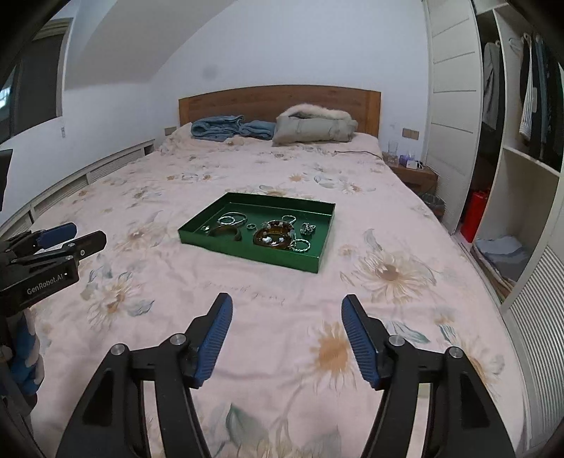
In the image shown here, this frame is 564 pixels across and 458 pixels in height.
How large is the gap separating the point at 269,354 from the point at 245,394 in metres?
0.059

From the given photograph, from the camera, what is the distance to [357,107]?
1.480 metres

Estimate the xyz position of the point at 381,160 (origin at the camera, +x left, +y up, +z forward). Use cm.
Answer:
(-55.7, 47.2, 114.0)

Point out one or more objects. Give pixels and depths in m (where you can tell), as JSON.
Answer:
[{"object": "wardrobe", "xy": [521, 148]}, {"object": "twisted silver ring", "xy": [300, 246]}, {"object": "bedside table", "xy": [414, 173], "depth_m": 1.375}]

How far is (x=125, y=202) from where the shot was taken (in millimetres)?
646

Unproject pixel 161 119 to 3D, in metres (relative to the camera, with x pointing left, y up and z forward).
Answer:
(1.353, 1.303, 1.805)

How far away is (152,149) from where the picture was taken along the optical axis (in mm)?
1973

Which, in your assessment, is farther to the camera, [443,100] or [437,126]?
[437,126]

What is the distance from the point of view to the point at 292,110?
1.351 m

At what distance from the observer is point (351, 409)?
6.73 inches

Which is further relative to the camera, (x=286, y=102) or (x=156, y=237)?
(x=286, y=102)

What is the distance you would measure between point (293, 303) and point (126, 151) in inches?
89.96

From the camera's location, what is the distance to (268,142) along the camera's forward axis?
4.676 ft

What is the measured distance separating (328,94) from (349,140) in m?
0.575

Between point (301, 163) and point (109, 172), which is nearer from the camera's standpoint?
point (301, 163)

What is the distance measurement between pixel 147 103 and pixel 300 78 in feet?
5.408

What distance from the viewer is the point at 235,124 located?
1.435 m

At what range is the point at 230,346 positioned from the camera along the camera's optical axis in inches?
9.68
